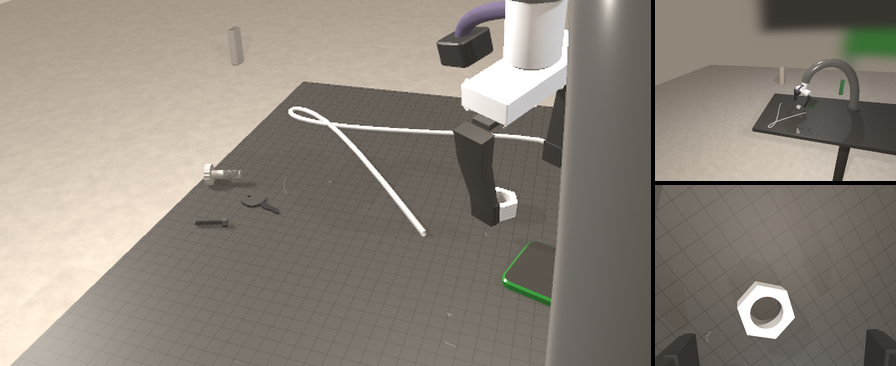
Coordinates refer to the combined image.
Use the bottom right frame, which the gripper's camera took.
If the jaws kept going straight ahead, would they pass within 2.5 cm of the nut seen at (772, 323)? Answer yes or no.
yes
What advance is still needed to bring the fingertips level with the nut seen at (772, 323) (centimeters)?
2.2 cm
